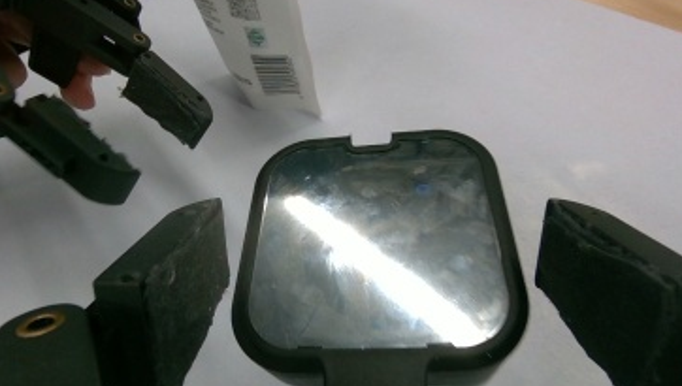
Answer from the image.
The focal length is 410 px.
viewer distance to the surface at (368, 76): 28.7 cm.
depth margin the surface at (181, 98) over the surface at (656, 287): 12.6 cm.
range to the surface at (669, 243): 18.1 cm.
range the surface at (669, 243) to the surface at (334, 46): 24.5 cm.
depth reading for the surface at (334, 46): 31.4 cm.
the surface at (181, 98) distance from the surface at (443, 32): 20.5 cm.
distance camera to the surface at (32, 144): 14.4 cm.
